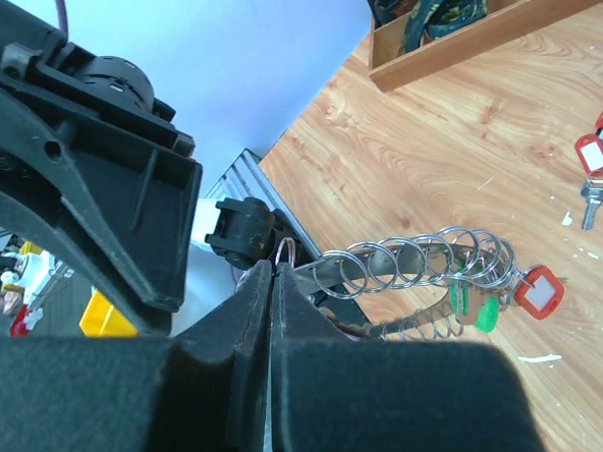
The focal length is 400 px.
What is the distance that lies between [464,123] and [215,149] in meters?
0.484

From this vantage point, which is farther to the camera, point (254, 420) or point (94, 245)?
point (94, 245)

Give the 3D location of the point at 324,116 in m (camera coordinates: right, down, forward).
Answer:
(0.040, -0.195, 0.703)

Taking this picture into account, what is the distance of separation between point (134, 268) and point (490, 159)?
442mm

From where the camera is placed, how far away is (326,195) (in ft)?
2.043

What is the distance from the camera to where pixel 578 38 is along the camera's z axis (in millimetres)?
456

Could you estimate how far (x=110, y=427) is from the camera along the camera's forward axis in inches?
1.14

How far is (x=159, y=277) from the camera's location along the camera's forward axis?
14.7 centimetres

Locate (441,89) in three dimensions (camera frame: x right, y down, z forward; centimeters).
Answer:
(19.6, -19.2, 55.6)

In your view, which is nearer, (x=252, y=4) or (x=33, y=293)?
(x=252, y=4)

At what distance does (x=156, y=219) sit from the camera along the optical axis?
0.167 meters

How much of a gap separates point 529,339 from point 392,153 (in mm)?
298

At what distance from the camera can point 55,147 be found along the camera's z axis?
15.9cm

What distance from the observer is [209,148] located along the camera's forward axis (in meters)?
0.793

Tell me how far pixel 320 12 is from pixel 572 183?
530mm

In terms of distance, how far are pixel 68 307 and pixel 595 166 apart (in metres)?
3.691

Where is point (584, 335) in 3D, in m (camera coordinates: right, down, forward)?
(0.247, 0.096, 0.350)

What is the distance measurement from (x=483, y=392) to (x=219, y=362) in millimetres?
25

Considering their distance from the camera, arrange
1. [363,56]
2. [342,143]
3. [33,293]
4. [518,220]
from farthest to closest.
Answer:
[33,293] → [363,56] → [342,143] → [518,220]

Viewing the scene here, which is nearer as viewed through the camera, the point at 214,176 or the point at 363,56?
the point at 363,56

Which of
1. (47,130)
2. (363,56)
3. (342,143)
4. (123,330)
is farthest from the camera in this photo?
(123,330)

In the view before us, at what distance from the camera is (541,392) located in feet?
1.161

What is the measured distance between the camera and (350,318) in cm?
50.9
